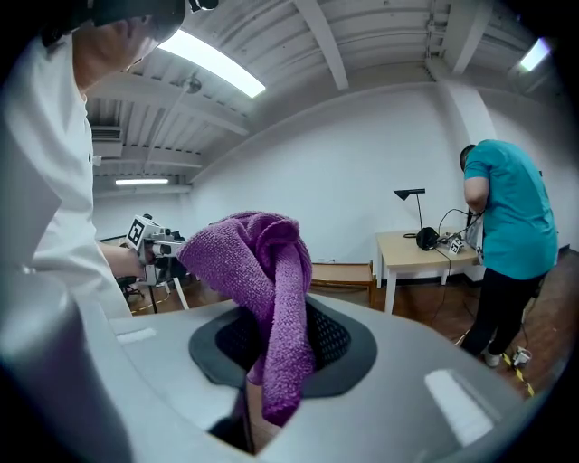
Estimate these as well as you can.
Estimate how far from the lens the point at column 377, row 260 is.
1.47 metres

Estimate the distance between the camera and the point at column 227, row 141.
2.20 metres

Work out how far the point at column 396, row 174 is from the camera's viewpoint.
1.25 metres

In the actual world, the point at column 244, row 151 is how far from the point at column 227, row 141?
0.44 metres

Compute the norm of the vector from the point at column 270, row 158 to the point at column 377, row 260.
2.11 metres

